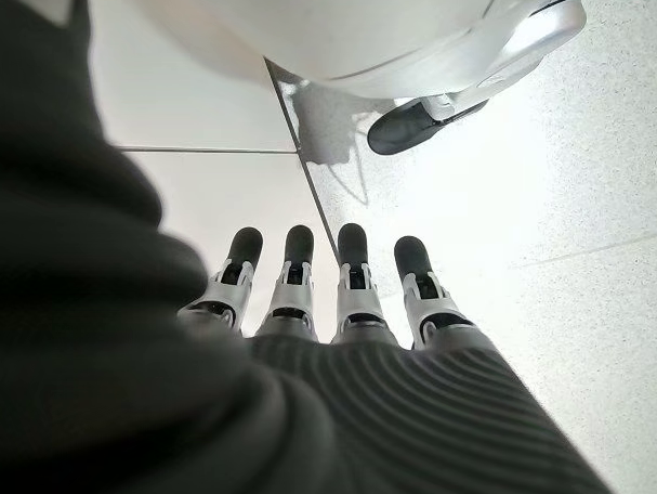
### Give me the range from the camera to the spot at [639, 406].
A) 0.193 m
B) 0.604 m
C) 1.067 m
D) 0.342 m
B

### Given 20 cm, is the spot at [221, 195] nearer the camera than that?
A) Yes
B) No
B

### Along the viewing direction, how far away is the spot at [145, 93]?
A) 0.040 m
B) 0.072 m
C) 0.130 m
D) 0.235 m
D

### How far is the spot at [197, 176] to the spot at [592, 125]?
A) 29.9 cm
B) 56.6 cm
B

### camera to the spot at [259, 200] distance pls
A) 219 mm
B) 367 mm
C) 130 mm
B

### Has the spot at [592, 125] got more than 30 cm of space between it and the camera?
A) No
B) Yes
B

